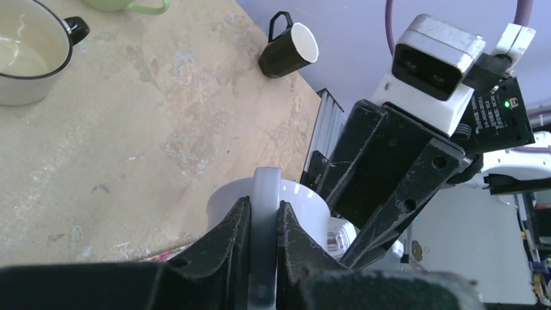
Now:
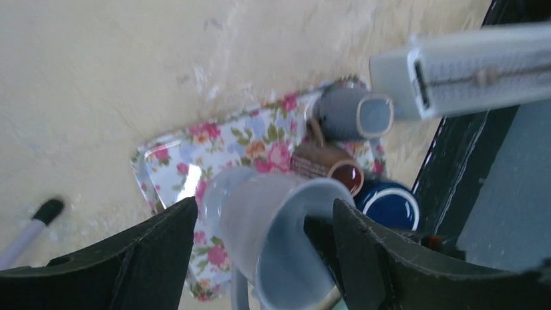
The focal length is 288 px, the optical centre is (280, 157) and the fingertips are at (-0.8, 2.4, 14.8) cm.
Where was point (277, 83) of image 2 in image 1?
[152, 244]
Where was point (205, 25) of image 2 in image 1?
[94, 189]
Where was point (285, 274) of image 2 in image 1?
out of view
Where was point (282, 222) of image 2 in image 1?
out of view
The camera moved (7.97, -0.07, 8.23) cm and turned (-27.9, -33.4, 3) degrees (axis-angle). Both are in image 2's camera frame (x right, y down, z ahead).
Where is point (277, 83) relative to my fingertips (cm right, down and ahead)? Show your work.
Same point in image 1: (152, 244)
Lens distortion: small
Without the rotation = (152, 244) rotated by (27.9, 33.4, -3) degrees = (332, 97)
Parallax in x = 332 - 277 = 55 px
Pixels from centre = 332 - 280 = 52 px
Depth = (focal length * move right - pixels from centre * move ahead) / parallax = (288 * 7.97 - 52 * 8.23) / 55 = (2295.36 - 427.96) / 55 = 1867.4 / 55 = 34.0 cm
Right of the camera = (x - centre x) * depth / focal length = (277 - 280) * 34.0 / 288 = -0.4 cm
Down from the camera = (y - centre y) * depth / focal length = (83 - 157) * 34.0 / 288 = -8.7 cm
Offset = (right, down, depth) - fingertips = (-0.4, -8.7, 34.0) - (-0.8, 2.4, 14.8) = (0.4, -11.1, 19.2) cm
Between the fingers? no
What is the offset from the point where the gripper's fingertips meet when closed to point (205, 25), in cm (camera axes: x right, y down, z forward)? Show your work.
Same point in image 1: (94, 189)
Lens distortion: small
Without the rotation = (94, 189) rotated by (27.9, 33.4, -3) degrees = (279, 51)
Parallax in x = 279 - 205 = 74 px
Pixels from centre = 279 - 280 = -1 px
Depth = (focal length * move right - pixels from centre * move ahead) / parallax = (288 * 7.97 - (-1) * 8.23) / 74 = (2295.36 - (-8.23)) / 74 = 2303.59 / 74 = 31.1 cm
Right of the camera = (x - centre x) * depth / focal length = (205 - 280) * 31.1 / 288 = -8.1 cm
Down from the camera = (y - centre y) * depth / focal length = (25 - 157) * 31.1 / 288 = -14.3 cm
Offset = (right, down, depth) - fingertips = (-8.1, -14.3, 31.1) - (-0.8, 2.4, 14.8) = (-7.3, -16.7, 16.3) cm
Between the fingers? no
